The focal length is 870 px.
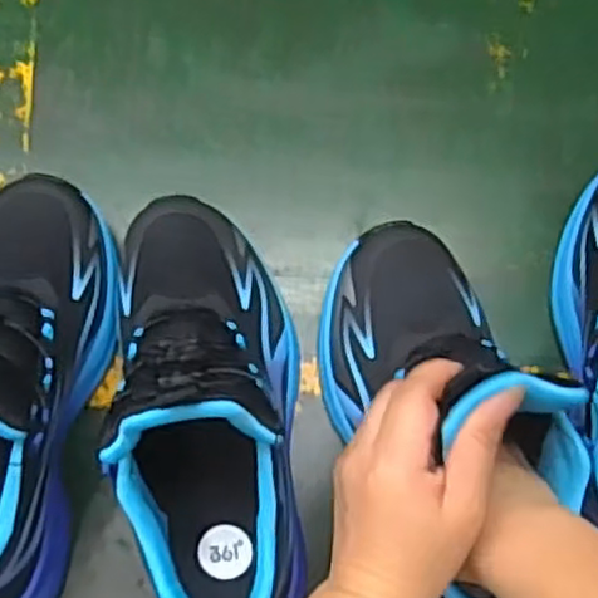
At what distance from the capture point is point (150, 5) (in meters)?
0.56

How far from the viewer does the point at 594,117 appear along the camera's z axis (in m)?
0.54

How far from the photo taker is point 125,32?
1.816 ft

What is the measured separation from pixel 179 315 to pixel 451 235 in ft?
0.59

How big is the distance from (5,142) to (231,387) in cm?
26.0

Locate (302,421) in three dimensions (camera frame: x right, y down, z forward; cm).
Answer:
(0.2, 7.1, 49.4)

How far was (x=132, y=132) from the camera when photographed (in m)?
0.54

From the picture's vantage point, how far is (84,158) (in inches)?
20.85

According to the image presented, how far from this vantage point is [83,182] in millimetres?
524

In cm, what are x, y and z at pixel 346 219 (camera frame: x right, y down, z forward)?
(2.9, -4.5, 52.5)

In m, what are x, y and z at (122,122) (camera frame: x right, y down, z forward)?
(-0.101, -0.099, 0.538)

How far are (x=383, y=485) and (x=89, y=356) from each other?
19.4cm

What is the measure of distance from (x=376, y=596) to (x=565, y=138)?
1.049 feet

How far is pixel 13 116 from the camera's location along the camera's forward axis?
0.54m

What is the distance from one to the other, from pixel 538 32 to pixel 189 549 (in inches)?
14.65

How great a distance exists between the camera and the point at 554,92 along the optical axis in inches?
21.36

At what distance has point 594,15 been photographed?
554 mm
